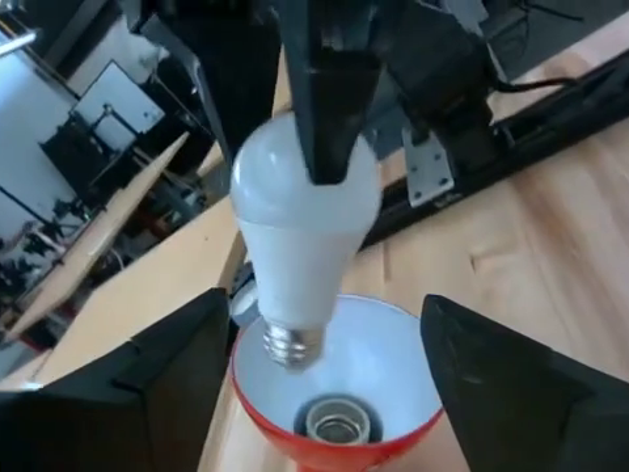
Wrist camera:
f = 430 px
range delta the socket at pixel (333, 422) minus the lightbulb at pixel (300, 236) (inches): 4.6
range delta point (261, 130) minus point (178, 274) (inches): -28.3
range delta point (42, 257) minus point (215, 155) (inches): 75.5
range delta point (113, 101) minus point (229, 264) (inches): 141.5
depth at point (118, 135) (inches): 174.1
